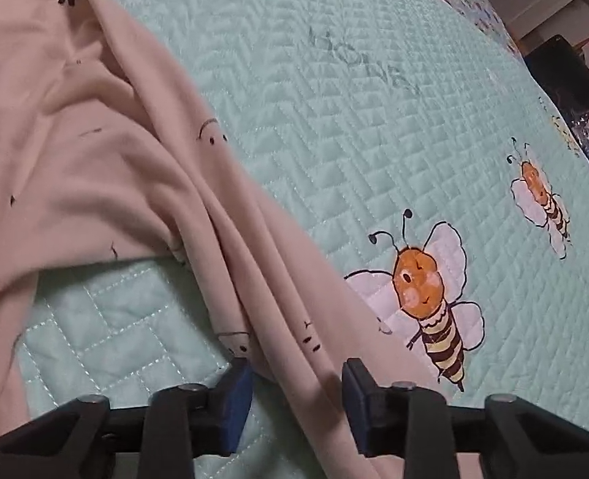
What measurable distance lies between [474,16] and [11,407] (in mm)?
918

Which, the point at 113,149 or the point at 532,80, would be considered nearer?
the point at 113,149

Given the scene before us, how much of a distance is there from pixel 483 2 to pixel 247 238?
3.523 ft

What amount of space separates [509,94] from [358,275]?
0.535 meters

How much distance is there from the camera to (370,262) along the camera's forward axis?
9.37 inches

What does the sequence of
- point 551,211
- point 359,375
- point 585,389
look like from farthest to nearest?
point 551,211
point 585,389
point 359,375

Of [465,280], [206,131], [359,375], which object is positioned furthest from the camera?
[465,280]

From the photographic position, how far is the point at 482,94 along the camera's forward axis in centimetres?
52.0

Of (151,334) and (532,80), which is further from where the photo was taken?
(532,80)

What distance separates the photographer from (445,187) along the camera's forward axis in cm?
33.3

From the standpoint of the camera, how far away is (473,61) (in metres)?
0.570

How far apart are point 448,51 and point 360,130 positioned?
0.320 m

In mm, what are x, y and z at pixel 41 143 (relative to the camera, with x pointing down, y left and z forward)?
(-36, 93, 146)

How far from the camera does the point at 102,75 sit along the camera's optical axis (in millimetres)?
158

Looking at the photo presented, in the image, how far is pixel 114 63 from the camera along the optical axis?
0.549 ft

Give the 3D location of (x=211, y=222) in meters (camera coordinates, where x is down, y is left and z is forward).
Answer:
(-0.006, 0.030, 0.162)

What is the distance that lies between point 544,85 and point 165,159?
5.302ft

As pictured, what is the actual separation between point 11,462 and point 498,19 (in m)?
1.165

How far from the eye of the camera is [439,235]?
29.4 cm

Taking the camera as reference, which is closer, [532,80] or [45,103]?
[45,103]

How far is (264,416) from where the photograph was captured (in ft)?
0.529

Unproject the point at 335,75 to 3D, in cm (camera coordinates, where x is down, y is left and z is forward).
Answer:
(-11.9, -3.0, 31.5)

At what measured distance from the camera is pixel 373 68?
0.358m
